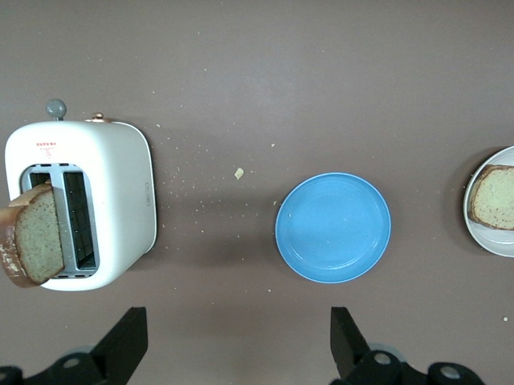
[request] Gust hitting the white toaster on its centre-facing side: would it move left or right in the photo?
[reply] Left.
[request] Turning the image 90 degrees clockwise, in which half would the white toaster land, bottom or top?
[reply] Top.
